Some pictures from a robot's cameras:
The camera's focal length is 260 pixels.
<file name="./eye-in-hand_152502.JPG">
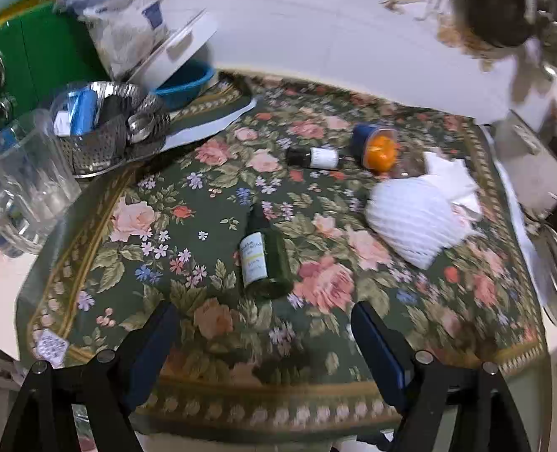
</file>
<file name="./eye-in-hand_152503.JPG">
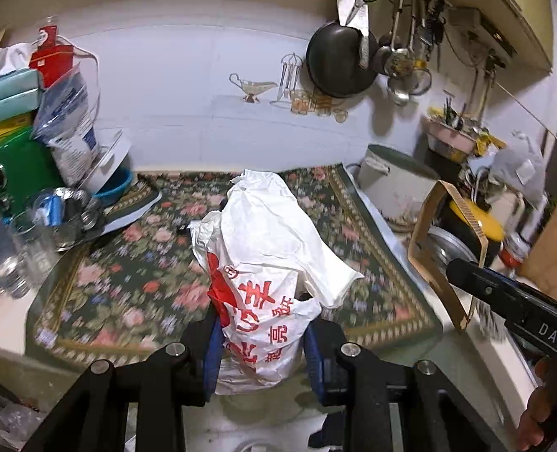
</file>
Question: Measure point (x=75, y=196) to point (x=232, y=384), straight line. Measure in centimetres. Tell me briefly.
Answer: Roughly 53 centimeters.

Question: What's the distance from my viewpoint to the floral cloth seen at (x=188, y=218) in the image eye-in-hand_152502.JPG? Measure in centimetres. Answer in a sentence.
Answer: The depth is 26 centimeters.

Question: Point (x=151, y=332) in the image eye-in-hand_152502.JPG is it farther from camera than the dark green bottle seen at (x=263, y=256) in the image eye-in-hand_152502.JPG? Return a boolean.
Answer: False

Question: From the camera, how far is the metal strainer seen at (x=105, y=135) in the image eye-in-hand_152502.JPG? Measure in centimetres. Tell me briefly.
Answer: Maybe 22 centimeters.

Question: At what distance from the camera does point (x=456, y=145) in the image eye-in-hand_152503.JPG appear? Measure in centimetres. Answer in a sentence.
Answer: It's about 62 centimeters away.

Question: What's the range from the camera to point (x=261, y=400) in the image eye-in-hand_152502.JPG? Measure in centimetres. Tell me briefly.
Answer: 17 centimeters or so.

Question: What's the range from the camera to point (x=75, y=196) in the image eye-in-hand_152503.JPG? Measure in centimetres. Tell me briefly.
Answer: 42 centimeters or so.

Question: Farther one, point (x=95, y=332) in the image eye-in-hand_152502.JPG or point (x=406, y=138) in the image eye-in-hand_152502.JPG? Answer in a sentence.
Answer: I think point (x=406, y=138) in the image eye-in-hand_152502.JPG.

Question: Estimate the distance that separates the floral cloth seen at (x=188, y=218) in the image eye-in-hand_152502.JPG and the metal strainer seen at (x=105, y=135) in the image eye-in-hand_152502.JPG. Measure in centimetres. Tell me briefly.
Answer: Somewhere around 13 centimeters.

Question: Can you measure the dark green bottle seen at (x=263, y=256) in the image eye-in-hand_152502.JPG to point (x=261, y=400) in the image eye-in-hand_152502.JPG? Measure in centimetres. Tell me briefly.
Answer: About 12 centimeters apart.

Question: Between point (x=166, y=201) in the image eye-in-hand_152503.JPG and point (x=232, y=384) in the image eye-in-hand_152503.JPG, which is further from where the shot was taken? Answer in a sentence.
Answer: I'd go with point (x=166, y=201) in the image eye-in-hand_152503.JPG.

